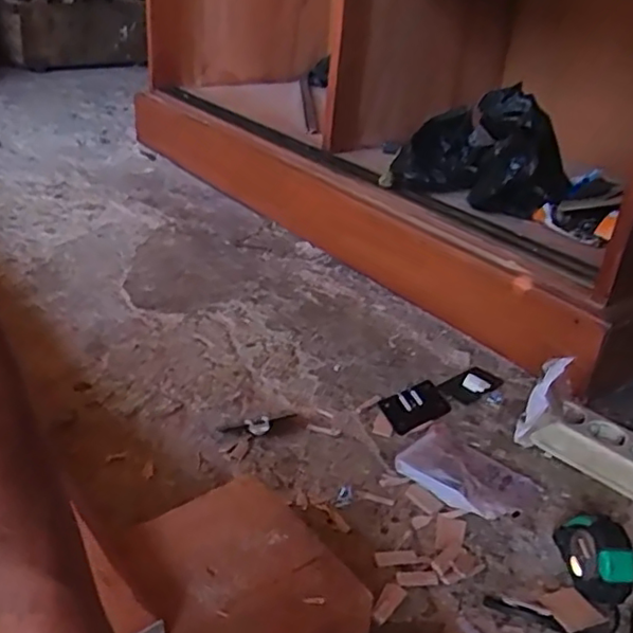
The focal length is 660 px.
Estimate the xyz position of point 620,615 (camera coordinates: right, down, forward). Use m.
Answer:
(0.254, 0.249, 0.552)

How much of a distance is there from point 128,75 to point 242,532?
2.12 m

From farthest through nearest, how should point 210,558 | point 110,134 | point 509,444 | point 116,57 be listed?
point 116,57, point 110,134, point 509,444, point 210,558

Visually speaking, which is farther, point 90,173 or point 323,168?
point 90,173

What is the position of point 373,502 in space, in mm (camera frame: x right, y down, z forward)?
(54, 177, 630)

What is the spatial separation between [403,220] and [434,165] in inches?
5.84

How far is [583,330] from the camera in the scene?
780 millimetres

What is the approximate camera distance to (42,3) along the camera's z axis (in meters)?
2.14

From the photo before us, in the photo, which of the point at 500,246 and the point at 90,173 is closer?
the point at 500,246

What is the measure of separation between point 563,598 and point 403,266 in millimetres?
553

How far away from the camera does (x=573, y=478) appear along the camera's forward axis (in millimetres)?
688

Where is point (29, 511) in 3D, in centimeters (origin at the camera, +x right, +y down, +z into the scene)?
(-10.9, 7.4, 25.0)

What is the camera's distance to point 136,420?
0.71 m

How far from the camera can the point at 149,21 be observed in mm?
1451

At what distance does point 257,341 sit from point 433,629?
44.3cm

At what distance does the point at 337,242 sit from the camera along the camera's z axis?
1.12 meters

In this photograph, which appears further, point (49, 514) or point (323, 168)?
point (323, 168)

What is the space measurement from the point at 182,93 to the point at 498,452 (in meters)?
1.13

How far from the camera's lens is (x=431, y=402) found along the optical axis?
0.77 m

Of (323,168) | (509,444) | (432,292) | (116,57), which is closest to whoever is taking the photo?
(509,444)

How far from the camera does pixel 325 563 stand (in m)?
0.49

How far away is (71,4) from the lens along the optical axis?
83.96 inches

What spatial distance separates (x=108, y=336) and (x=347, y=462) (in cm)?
36.6
